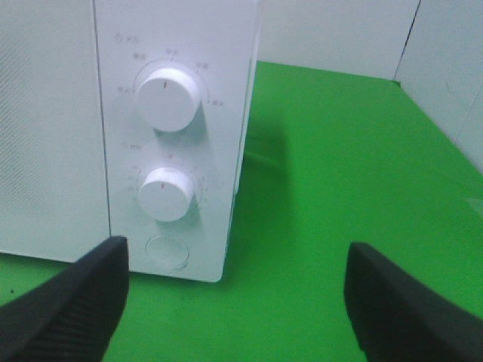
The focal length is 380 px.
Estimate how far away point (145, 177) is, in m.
0.272
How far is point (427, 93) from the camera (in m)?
0.787
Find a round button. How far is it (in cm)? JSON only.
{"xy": [167, 253], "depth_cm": 30.7}
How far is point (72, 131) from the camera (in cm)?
25.9
